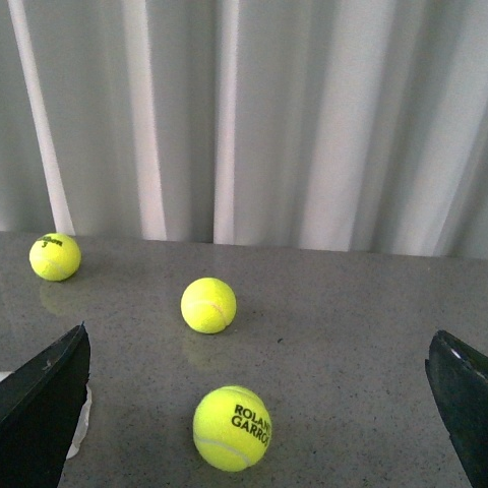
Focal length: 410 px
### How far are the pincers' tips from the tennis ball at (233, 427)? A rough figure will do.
26 centimeters

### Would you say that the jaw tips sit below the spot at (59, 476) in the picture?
no

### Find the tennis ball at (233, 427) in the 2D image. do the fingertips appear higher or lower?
higher

